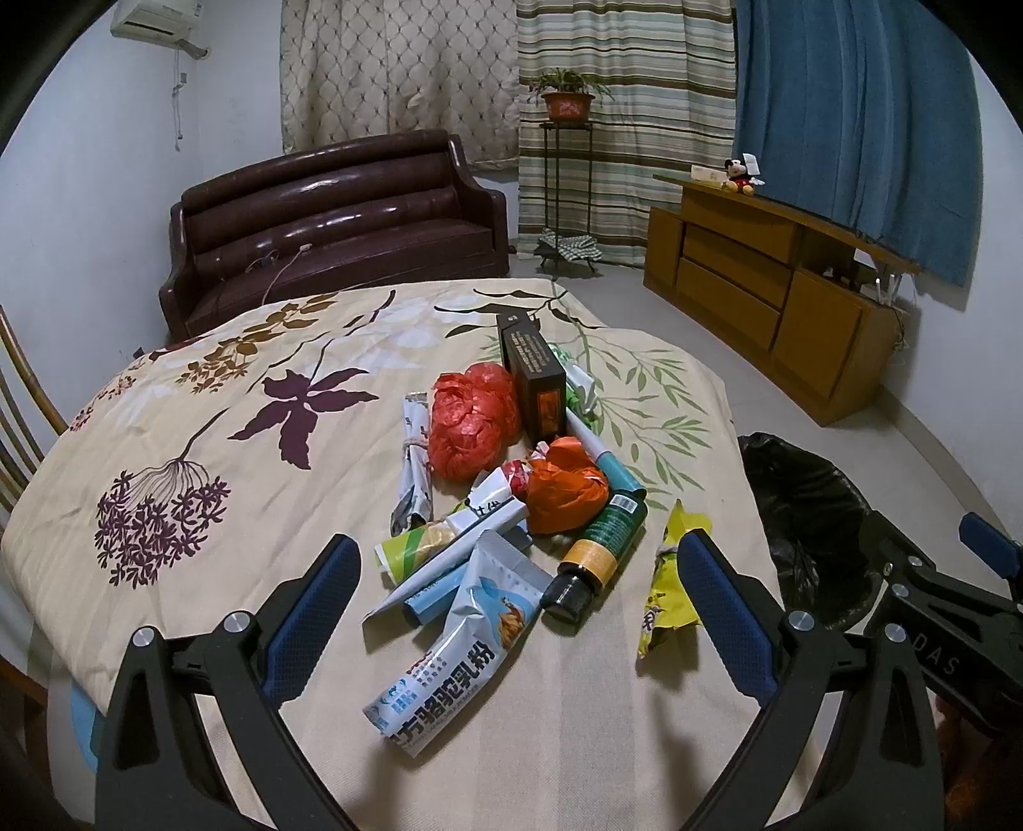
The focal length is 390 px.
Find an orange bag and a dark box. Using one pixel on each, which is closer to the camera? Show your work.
Orange bag: at (566, 491), depth ≈ 17.3 cm
Dark box: at (527, 356), depth ≈ 22.8 cm
Compare the depths: 17.3 < 22.8
Closer to the camera: orange bag
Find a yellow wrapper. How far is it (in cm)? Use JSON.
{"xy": [669, 607], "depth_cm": 13.5}
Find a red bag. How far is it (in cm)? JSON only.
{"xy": [474, 417], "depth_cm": 21.0}
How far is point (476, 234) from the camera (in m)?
1.872
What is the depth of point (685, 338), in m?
1.592
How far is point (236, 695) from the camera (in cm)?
4.2
